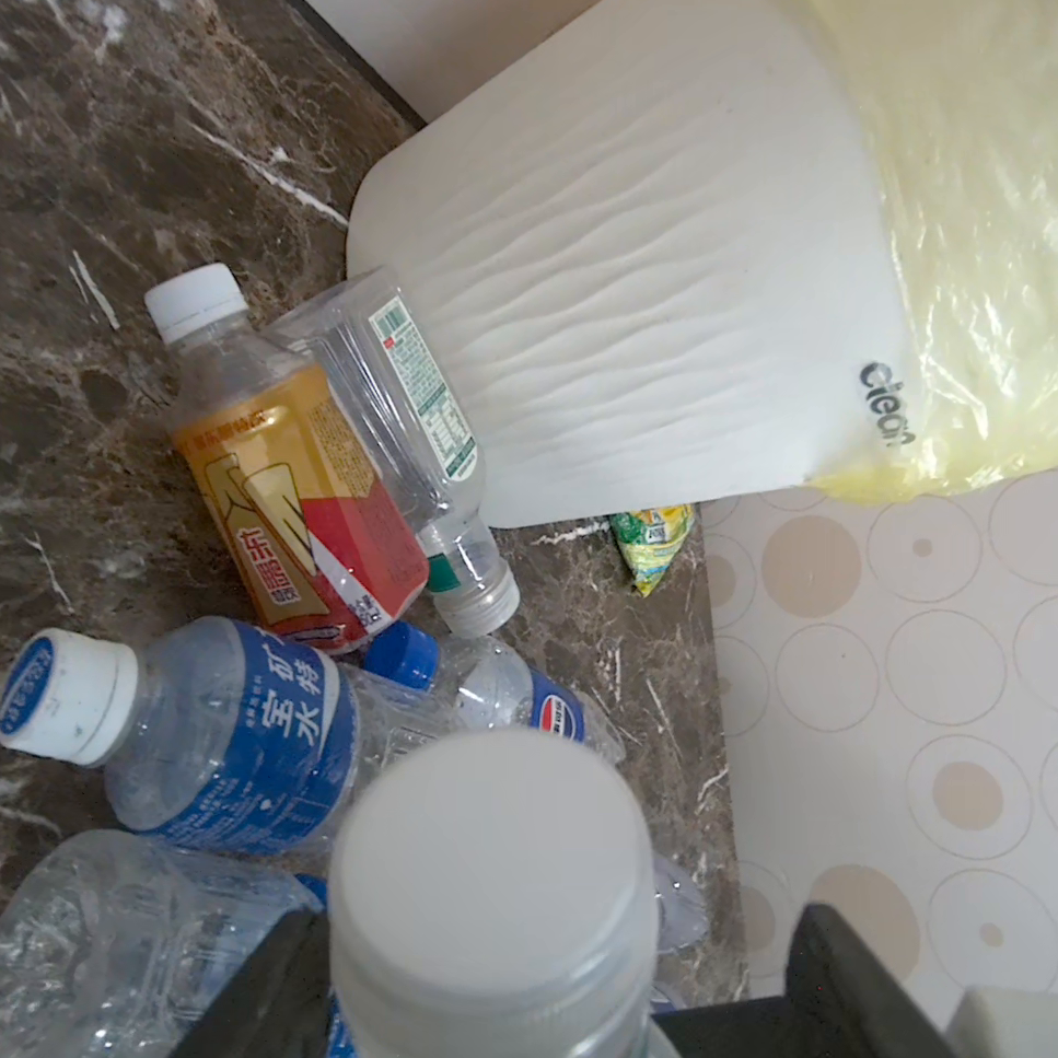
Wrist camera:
- Order the green-yellow snack packet and the white cap seen at (62, 710) by distance to the camera: which is closest?
- the white cap
- how far is it the green-yellow snack packet seen at (646, 533) to the white cap seen at (62, 710)
Give it in cm.
- 45 cm
- Width across the white cap seen at (62, 710), please. Give it in cm.
- 3 cm
